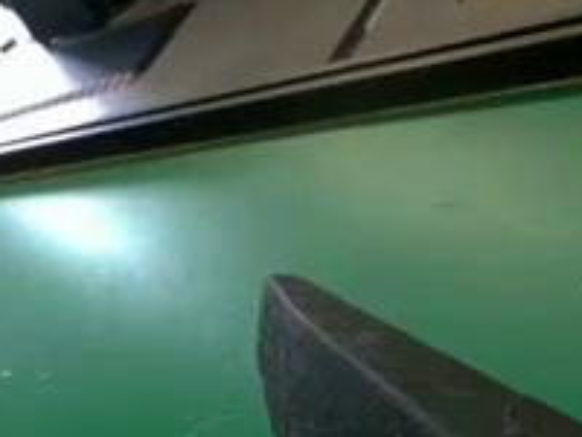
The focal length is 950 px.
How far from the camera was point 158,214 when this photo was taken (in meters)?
0.53

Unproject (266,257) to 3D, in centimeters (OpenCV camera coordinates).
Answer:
(-1.3, 1.7, 44.0)

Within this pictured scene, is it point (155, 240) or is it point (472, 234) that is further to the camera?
point (155, 240)

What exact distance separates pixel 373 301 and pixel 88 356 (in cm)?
14.1

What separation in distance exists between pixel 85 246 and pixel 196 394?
0.585ft

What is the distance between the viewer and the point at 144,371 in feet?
1.35

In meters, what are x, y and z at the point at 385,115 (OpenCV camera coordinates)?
(0.043, -0.051, 0.493)

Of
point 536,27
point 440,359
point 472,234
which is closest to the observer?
point 440,359

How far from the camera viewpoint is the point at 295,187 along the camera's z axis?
1.561 feet

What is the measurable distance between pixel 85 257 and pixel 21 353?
7.3cm

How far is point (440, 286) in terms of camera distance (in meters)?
0.37

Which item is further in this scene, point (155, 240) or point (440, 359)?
point (155, 240)

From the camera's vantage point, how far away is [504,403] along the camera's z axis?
3.25 inches

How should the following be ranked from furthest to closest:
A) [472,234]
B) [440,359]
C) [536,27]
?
[536,27]
[472,234]
[440,359]

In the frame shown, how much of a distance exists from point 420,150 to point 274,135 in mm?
106

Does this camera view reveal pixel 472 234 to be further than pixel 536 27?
No

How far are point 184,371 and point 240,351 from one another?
0.03 metres

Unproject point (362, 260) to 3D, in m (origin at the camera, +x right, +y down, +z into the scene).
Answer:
(0.026, 0.017, 0.405)

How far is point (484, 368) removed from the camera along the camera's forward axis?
32.4cm

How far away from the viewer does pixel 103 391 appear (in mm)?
412

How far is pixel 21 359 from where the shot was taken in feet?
1.53

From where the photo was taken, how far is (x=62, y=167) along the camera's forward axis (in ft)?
2.13

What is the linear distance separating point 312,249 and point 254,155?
11.4cm
